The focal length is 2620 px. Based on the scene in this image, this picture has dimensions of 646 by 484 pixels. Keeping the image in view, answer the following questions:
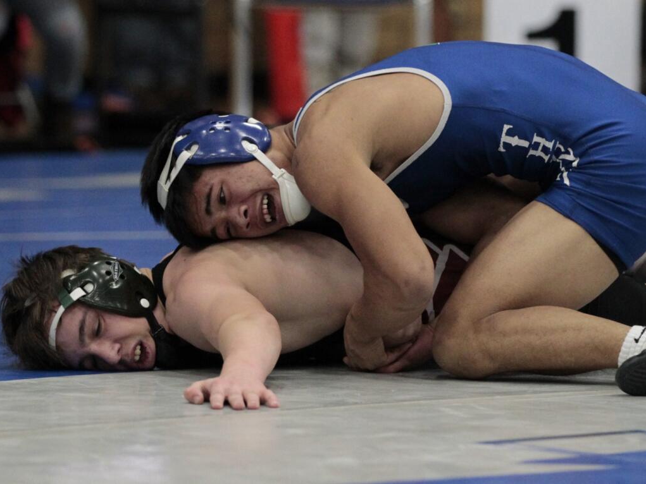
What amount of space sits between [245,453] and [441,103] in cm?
161

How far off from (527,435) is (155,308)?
5.05ft

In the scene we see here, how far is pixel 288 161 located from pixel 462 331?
21.6 inches

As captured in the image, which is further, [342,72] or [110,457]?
[342,72]

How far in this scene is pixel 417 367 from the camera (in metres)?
5.14

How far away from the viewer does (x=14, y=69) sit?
18644 millimetres

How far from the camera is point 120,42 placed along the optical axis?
18.9m

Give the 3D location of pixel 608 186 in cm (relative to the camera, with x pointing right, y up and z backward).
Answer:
(53, 10, -487)

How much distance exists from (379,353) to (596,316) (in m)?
0.42

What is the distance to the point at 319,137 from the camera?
4582mm

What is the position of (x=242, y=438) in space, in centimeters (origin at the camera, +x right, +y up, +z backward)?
(-11, -27, -363)

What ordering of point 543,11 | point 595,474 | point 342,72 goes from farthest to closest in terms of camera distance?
point 342,72 → point 543,11 → point 595,474

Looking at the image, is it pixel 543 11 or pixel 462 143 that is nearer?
pixel 462 143

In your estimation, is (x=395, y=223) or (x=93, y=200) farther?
(x=93, y=200)

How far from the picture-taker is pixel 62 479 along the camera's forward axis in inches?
126

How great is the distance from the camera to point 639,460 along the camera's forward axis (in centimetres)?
334

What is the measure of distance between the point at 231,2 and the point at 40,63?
4.74 m

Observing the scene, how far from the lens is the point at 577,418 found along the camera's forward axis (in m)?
3.90

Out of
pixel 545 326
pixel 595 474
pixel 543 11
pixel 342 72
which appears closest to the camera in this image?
pixel 595 474

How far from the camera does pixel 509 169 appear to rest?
5.07m

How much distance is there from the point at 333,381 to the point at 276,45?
14430 mm

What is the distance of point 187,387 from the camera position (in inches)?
181

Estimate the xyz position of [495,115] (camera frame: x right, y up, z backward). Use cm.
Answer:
(33, 24, -496)
